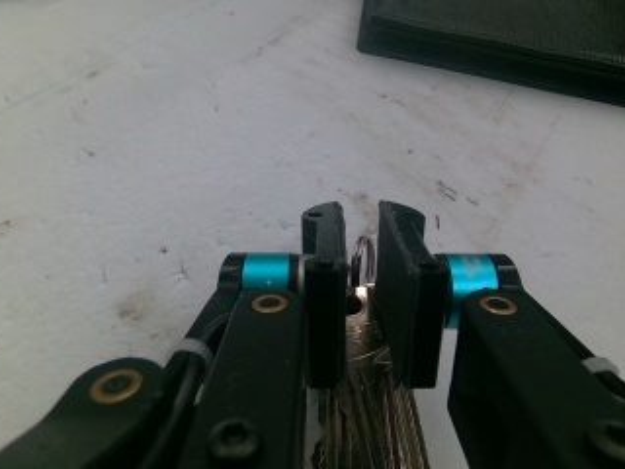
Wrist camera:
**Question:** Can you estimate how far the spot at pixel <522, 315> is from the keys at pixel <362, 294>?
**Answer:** Around 4.1 centimeters, point to point.

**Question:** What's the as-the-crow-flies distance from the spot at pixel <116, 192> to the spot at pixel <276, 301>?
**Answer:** 8.5 centimeters or so.

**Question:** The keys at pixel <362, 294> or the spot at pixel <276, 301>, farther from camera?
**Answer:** The more distant is the keys at pixel <362, 294>.

